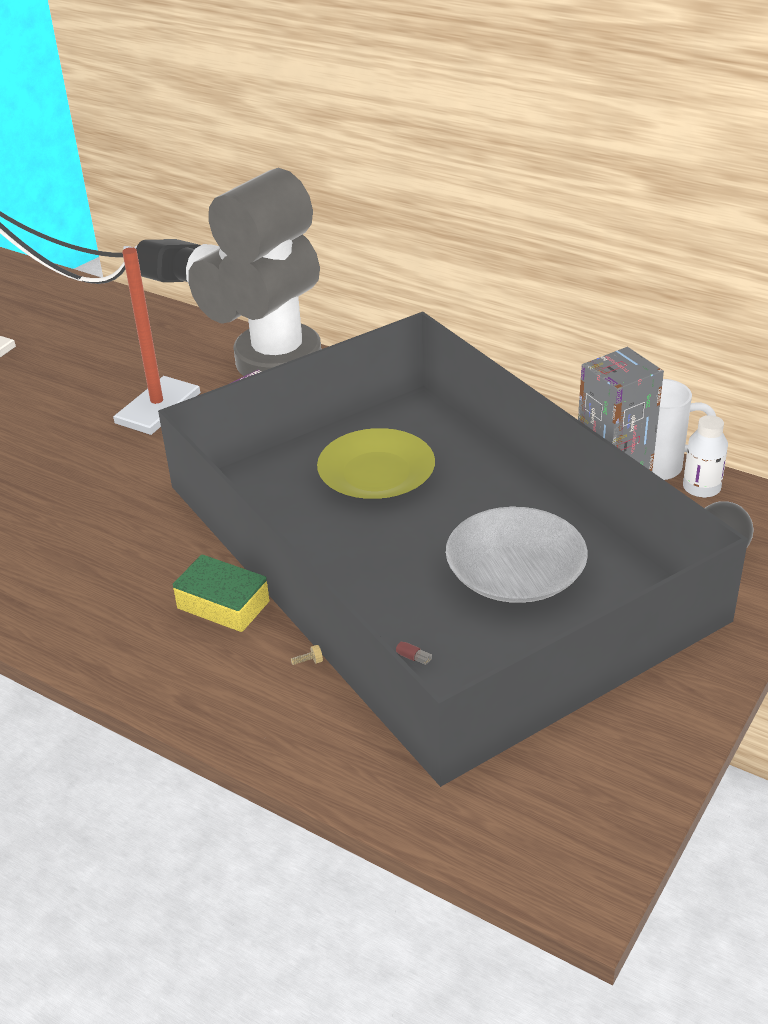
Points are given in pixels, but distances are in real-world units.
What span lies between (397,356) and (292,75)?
1.933 ft

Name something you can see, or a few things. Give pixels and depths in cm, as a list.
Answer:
- plug (413, 653): 137.4 cm
- plate (376, 463): 165.8 cm

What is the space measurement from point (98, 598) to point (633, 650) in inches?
24.32

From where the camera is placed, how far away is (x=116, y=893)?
2210mm

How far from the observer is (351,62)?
196.1 centimetres

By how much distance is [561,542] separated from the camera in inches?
59.01

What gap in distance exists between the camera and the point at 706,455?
154.7 cm

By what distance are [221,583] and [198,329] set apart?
642mm

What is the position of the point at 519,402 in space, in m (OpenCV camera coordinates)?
(0.172, -0.139, 1.607)

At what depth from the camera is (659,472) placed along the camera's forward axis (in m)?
1.61

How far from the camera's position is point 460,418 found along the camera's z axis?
173.8 centimetres

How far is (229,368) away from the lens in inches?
73.52

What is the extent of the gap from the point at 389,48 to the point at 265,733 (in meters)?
1.11

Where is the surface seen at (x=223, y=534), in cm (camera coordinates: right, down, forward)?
(-19.4, 2.7, 153.8)

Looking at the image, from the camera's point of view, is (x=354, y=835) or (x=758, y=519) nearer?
(x=354, y=835)

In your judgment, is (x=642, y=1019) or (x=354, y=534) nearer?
(x=354, y=534)

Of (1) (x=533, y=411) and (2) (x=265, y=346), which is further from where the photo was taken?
(2) (x=265, y=346)

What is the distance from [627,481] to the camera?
1474 mm
